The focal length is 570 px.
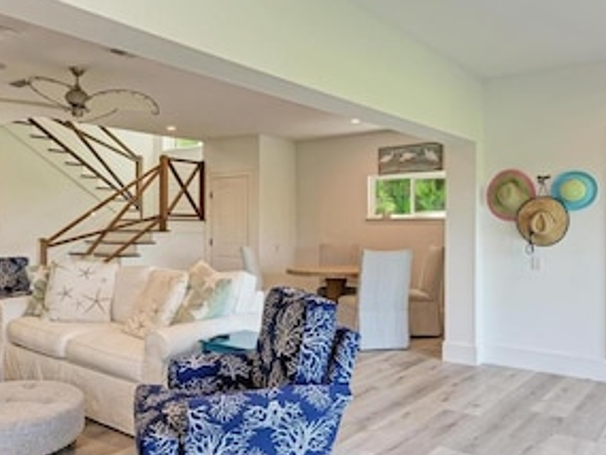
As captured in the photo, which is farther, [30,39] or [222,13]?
[30,39]

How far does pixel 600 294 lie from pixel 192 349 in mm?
3403

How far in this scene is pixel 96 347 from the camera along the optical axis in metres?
3.65

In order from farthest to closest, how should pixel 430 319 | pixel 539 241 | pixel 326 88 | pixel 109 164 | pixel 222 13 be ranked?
1. pixel 109 164
2. pixel 430 319
3. pixel 539 241
4. pixel 326 88
5. pixel 222 13

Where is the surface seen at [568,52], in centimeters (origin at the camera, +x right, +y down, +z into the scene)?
(205, -137, 448)

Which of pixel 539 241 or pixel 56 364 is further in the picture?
pixel 539 241

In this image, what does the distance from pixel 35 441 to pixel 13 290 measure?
3.09 meters

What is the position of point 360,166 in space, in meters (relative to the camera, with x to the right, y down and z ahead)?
(0.79, -0.86, 8.05)

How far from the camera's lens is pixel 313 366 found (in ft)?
7.93

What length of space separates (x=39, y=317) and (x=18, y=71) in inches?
83.1

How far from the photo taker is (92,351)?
365cm

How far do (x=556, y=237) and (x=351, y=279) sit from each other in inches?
102

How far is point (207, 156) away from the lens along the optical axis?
342 inches

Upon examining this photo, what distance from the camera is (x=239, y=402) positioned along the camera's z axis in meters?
2.20

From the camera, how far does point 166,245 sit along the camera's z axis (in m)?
8.28

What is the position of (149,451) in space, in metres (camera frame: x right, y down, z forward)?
(-0.58, 0.84, 2.11)

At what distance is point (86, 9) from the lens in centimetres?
198

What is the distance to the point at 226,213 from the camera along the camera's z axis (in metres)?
8.52

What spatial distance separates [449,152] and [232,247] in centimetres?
398

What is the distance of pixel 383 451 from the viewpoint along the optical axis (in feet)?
10.6

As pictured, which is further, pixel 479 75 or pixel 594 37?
pixel 479 75

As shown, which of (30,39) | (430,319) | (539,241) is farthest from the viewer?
(430,319)

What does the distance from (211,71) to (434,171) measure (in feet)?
17.3
